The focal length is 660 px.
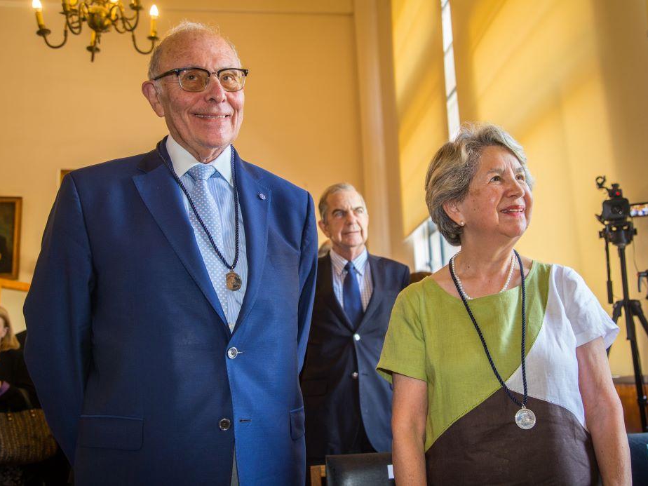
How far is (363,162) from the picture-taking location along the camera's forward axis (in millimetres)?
9382

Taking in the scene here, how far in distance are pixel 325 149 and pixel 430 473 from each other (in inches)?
314

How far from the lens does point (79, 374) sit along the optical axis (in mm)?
1558

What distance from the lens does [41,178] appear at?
8.94 m

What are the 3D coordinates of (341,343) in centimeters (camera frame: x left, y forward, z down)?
(-8, 308, 47)

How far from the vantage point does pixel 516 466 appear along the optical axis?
5.35 ft

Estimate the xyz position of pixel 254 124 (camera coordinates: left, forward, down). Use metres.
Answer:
(0.98, 9.34, -1.67)

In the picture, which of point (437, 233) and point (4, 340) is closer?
point (4, 340)

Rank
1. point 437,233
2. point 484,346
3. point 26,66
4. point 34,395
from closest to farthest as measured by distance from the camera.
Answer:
point 484,346, point 34,395, point 437,233, point 26,66

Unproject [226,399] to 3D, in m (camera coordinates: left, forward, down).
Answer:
(0.22, 1.50, 0.35)

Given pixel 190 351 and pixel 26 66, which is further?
pixel 26 66

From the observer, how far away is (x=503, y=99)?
4.98 meters

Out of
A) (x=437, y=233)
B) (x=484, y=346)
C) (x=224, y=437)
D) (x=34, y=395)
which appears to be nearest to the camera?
(x=224, y=437)

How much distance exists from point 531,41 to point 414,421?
3540 millimetres

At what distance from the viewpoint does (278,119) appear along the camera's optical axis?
9.42 meters

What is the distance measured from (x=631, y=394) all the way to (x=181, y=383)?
2.82m

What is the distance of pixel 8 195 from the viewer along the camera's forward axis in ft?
29.0

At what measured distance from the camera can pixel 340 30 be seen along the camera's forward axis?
32.3 feet

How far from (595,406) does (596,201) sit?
91.1 inches

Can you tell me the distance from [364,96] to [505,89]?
15.0ft

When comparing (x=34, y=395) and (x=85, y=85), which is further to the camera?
(x=85, y=85)

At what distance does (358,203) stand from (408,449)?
76.4 inches

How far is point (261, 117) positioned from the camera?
9.38 metres
